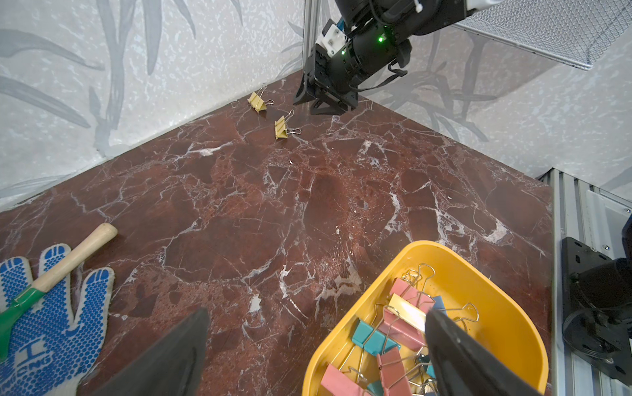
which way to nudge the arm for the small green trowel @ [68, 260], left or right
Easy: left.
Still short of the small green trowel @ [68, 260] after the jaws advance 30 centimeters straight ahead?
No
